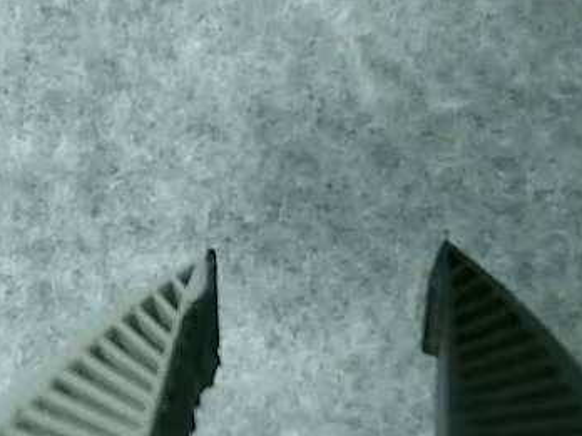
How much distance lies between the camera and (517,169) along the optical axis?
0.13 metres

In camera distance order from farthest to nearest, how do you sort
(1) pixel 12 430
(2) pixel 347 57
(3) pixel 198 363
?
(2) pixel 347 57
(3) pixel 198 363
(1) pixel 12 430

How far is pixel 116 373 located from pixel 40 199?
0.05 metres

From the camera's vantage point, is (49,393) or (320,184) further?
(320,184)

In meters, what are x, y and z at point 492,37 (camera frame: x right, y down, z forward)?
(0.036, -0.032, 0.131)

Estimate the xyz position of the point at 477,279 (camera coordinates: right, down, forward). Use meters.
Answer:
(0.028, 0.009, 0.113)

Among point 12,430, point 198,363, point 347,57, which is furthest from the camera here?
point 347,57

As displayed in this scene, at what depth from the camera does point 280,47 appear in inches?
5.27

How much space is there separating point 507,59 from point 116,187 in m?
0.07

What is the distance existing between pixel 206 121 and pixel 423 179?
0.04 meters

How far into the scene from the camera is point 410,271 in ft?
0.45

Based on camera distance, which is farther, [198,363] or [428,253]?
[428,253]

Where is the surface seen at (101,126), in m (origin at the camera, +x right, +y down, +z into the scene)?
(-0.035, -0.017, 0.138)

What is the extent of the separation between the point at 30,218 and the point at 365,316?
0.211ft

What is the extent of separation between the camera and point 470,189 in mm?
135

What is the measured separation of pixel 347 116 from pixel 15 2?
63 mm

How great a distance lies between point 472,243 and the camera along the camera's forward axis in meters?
0.14

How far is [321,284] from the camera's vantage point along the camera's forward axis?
0.455 ft

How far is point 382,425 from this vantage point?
0.464 ft

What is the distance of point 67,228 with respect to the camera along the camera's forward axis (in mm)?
141

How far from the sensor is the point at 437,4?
131 millimetres
